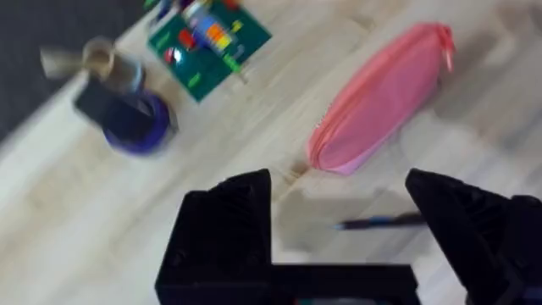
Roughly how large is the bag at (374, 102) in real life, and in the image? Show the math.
True span ≈ 23.6 cm
Edge pixels: (312, 165), (449, 28)
Span in pixels = √((449 − 312)² + (165 − 28)²) = 194 px
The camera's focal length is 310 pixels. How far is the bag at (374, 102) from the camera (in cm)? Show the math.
Depth = focal length × true span ÷ span in pixels = 310 × 23.6 ÷ 194 = 37.7 cm
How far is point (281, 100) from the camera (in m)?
0.47
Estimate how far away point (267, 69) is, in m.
0.49
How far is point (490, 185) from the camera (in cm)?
39.2
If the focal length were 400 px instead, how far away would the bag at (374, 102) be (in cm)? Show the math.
Depth = focal length × true span ÷ span in pixels = 400 × 23.6 ÷ 194 = 48.7 cm
